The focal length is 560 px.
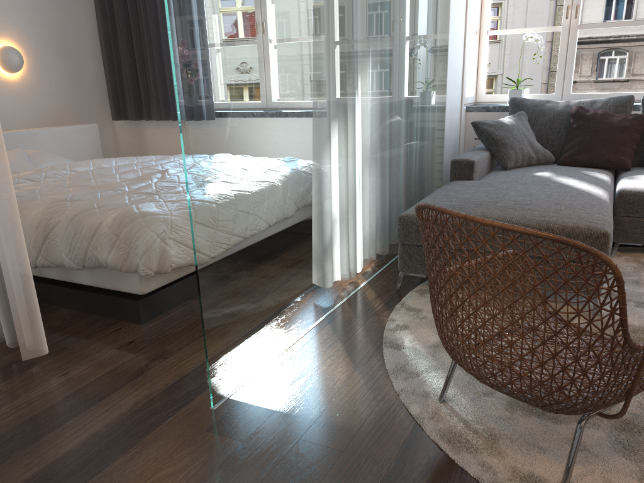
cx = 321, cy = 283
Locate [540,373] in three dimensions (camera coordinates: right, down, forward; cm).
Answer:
(55, 22, 139)

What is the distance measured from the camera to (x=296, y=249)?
2.28 metres

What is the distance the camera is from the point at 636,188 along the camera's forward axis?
10.4 ft

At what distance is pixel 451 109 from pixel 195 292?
8.06ft

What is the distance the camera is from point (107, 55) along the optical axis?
16.5ft

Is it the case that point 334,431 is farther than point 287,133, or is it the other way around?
point 287,133

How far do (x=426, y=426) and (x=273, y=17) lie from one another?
1468mm

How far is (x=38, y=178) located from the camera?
324 centimetres

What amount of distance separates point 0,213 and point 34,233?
595 mm

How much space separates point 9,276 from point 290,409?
1.17 meters

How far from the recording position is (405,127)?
3.29 meters

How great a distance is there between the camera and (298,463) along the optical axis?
63.7 inches

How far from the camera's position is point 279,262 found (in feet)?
7.14

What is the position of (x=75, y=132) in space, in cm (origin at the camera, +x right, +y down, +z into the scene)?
(-204, -125, 461)

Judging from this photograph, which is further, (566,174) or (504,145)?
(504,145)

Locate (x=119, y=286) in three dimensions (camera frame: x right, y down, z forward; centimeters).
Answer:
(-94, 1, 257)

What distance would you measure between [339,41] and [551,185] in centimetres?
154

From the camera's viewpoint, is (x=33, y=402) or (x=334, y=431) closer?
(x=334, y=431)

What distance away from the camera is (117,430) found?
1.80m

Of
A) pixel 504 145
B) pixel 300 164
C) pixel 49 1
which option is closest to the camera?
pixel 300 164

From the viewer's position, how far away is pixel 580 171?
360cm

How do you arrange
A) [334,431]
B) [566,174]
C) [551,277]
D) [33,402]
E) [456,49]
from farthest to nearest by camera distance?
[456,49] → [566,174] → [551,277] → [33,402] → [334,431]

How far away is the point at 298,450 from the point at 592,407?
83 cm
